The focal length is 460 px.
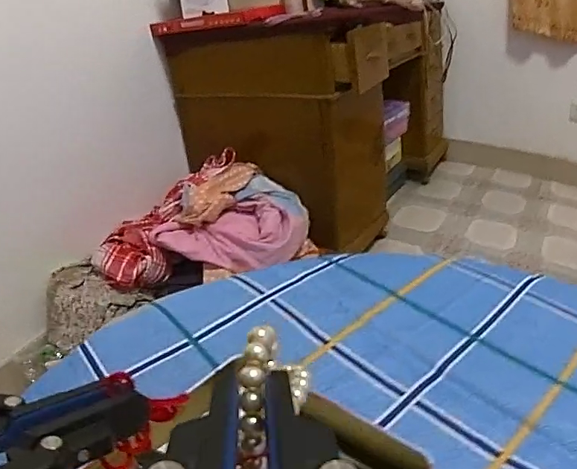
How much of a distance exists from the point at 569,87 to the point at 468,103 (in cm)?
51.4

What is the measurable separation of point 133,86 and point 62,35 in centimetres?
28.8

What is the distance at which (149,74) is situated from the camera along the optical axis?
1.309 metres

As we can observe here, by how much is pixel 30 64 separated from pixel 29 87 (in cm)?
6.2

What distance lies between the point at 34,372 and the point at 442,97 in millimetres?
2020

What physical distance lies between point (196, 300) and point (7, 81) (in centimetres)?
91.9

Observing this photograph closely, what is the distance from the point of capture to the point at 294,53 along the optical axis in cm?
112.0

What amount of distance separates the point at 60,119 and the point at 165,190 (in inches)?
17.97

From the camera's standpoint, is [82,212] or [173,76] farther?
[173,76]

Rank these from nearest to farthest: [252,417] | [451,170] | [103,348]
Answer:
[252,417] < [103,348] < [451,170]

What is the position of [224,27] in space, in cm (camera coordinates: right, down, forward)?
(-16.5, -57.3, 116.5)

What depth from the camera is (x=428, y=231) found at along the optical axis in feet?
5.408

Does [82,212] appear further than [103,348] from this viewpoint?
Yes

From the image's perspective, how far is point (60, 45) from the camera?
1031mm

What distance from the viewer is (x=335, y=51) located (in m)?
1.080

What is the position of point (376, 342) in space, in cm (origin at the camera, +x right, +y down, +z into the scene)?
(6.8, 8.1, 33.8)

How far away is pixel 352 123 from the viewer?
1245 mm

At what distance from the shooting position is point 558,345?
0.988 feet

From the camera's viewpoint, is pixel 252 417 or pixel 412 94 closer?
pixel 252 417

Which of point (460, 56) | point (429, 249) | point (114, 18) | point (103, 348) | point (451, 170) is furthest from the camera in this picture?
point (451, 170)

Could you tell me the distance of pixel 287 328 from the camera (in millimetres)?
360

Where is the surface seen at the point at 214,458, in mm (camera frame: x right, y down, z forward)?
(-14, 44, 82)

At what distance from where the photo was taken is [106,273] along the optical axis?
114.4 centimetres
